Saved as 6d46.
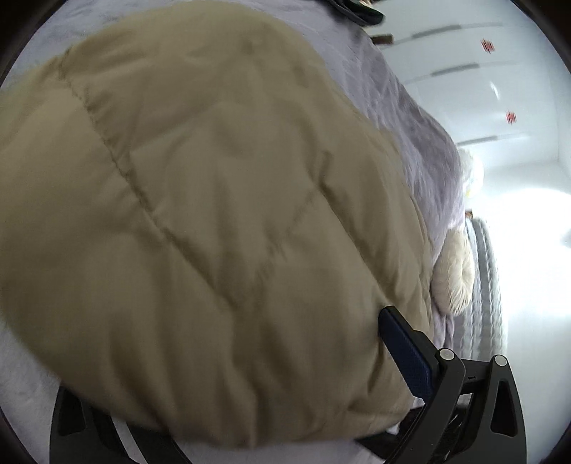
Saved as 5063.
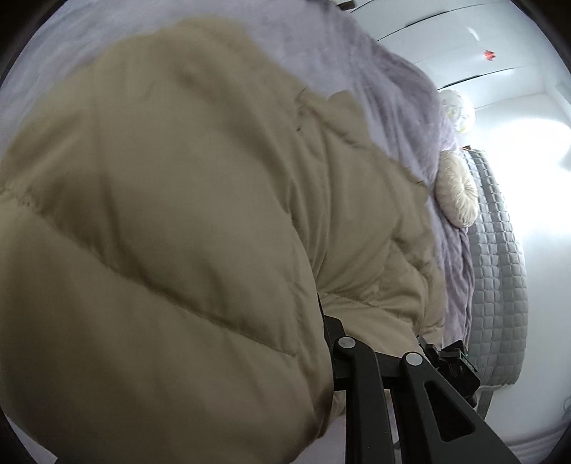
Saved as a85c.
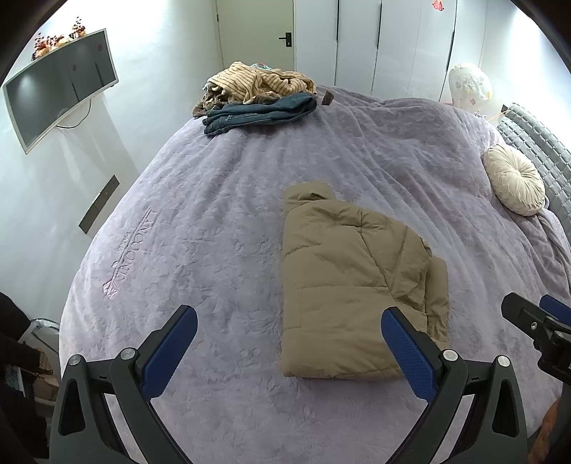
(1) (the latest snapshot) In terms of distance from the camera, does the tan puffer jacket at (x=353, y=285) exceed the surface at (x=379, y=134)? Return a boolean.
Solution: false
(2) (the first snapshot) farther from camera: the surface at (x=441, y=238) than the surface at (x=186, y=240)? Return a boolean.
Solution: true
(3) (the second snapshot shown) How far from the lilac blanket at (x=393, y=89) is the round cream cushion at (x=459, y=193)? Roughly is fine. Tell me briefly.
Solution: About 51 cm apart.
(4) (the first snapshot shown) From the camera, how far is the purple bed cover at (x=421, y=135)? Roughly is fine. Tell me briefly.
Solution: 54 cm, roughly.
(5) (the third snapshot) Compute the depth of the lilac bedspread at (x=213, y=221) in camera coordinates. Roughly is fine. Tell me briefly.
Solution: Estimated at 50 cm.
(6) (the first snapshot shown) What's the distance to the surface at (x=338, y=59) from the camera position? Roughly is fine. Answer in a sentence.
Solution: I'd say 28 cm.
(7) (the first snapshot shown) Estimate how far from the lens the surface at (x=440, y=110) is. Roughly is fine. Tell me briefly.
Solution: Roughly 134 cm.
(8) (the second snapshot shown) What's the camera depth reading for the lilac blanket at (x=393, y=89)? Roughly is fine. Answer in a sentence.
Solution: It's roughly 55 cm from the lens.
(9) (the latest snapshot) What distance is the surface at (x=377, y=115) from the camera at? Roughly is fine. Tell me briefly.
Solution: 76 cm.
